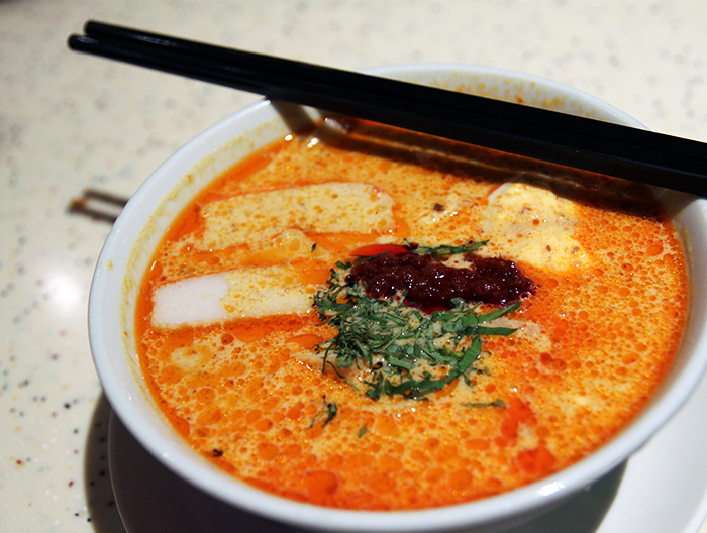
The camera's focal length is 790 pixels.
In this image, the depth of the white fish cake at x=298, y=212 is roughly 26 centimeters.
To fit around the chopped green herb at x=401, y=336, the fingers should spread 5 centimeters.
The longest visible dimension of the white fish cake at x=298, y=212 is 6 centimeters.
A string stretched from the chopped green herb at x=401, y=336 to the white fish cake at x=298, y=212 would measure 6 centimeters.
